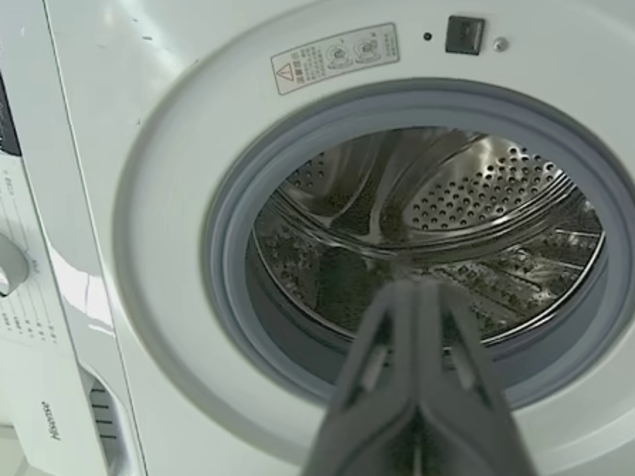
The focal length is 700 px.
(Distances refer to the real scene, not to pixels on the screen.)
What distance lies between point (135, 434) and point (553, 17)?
1.666ft

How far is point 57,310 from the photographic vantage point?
0.584 meters

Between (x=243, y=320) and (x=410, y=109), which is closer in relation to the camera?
(x=410, y=109)

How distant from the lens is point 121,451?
687 millimetres

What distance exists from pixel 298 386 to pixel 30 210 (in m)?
0.260

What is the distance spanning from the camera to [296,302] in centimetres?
63.6

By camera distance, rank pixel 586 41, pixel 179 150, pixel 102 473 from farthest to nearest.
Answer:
1. pixel 102 473
2. pixel 179 150
3. pixel 586 41

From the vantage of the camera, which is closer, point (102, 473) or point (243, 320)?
point (243, 320)

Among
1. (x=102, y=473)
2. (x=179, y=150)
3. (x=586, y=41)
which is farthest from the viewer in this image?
(x=102, y=473)

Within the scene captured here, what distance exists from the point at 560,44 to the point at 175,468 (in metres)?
0.522

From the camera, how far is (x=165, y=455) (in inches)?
26.63

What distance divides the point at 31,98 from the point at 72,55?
0.046m

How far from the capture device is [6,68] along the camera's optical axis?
45.6 cm

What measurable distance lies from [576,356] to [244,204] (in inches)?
11.81

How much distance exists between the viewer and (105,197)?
1.655ft

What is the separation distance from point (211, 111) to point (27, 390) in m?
0.346

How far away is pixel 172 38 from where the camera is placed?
424 mm

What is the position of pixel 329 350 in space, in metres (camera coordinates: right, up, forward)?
(0.011, -0.106, 0.657)

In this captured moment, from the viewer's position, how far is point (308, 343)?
0.641 meters

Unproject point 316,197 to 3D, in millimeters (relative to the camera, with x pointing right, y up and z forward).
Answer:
(-1, 54, 943)

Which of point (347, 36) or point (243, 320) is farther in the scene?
point (243, 320)

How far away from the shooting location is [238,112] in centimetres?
46.8

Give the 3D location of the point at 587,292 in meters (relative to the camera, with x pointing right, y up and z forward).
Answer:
(0.226, -0.045, 0.565)
